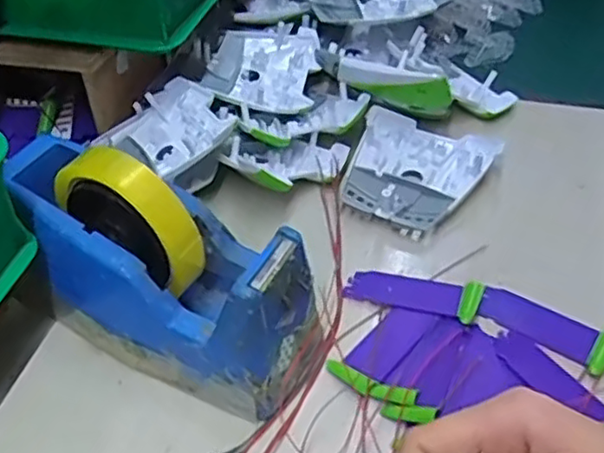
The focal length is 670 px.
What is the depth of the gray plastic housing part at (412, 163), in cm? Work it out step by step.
Endpoints: (365, 117), (492, 164)
Real size ≈ 10.1 cm
Apparent size = sqrt((492 - 365)^2 + (164 - 117)^2) = 135 px
Depth = focal length * real size / apparent size = 670 * 10.1 / 135 = 50.1 cm
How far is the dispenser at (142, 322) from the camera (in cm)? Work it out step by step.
Endpoints: (14, 207), (319, 326)
Real size ≈ 18.8 cm
Apparent size = sqrt((319 - 14)^2 + (326 - 207)^2) = 327 px
Depth = focal length * real size / apparent size = 670 * 18.8 / 327 = 38.5 cm
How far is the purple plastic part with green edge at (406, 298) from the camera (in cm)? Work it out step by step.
Endpoints: (351, 277), (480, 305)
Real size ≈ 8.4 cm
Apparent size = sqrt((480 - 351)^2 + (305 - 277)^2) = 132 px
Depth = focal length * real size / apparent size = 670 * 8.4 / 132 = 42.6 cm
